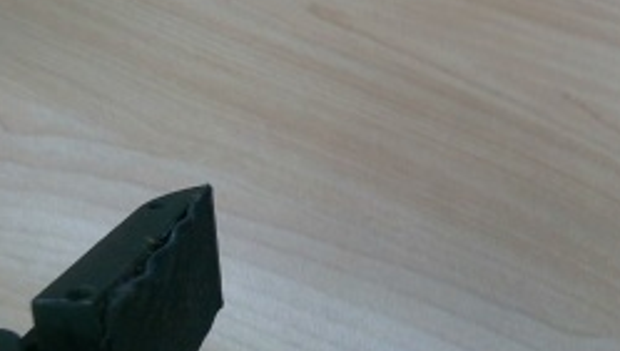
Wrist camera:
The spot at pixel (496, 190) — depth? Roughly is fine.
It's 20cm away.
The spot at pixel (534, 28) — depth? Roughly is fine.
It's 24cm away.
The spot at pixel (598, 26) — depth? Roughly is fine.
It's 24cm away.
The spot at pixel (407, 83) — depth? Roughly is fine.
It's 22cm away.
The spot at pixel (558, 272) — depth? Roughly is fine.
It's 18cm away.
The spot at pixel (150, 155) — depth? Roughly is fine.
It's 21cm away.
